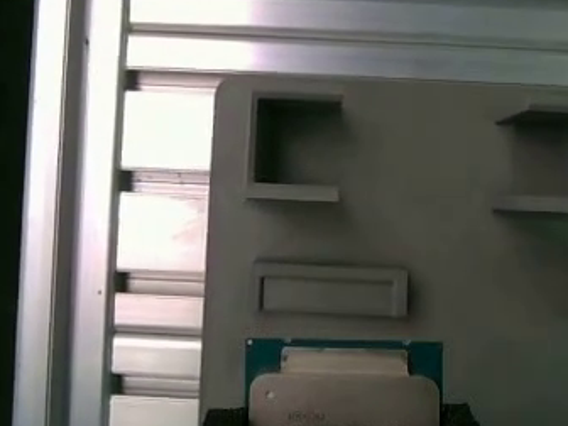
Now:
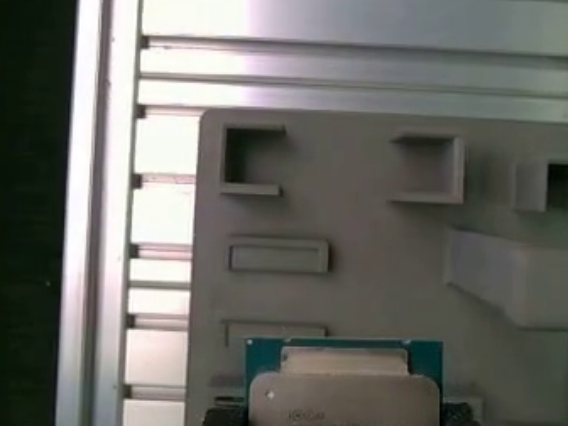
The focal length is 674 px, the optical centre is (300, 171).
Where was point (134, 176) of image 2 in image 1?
[121, 173]
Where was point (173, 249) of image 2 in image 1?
[177, 279]
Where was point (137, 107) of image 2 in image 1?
[126, 73]
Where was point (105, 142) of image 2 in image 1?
[80, 125]
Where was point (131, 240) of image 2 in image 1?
[117, 267]
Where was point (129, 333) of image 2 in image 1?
[114, 402]
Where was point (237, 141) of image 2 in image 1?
[273, 120]
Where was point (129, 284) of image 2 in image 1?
[114, 331]
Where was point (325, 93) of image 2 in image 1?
[398, 54]
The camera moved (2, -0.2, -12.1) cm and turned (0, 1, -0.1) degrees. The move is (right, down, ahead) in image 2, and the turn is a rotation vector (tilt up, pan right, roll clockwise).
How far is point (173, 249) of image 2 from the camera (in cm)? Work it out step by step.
In image 1: (177, 279)
Lens distortion: small
With the camera's turn undone = (177, 279) rotated by (0, -1, 0.1) degrees = (165, 279)
Shift in y = 279 − 249 = 30 px
Pixels from centre = 279 − 171 = 108 px
Depth = (focal length × move down − pixels from centre × move ahead) / shift = (674 × (-0.2) − 108 × (-12.1)) / 30 = (-134.8 − (-1306.8)) / 30 = 1172 / 30 = 39.1 cm
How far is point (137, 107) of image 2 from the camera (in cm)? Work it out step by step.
In image 1: (126, 73)
Lens distortion: small
With the camera's turn undone = (126, 73) rotated by (0, -1, 0.1) degrees = (114, 72)
Shift in y = 72 − 107 = -35 px
Pixels from centre = 72 − 171 = -99 px
Depth = (focal length × move down − pixels from centre × move ahead) / shift = (674 × (-0.2) − (-99) × (-12.1)) / (-35) = (-134.8 − 1197.9) / (-35) = -1332.7 / (-35) = 38.1 cm
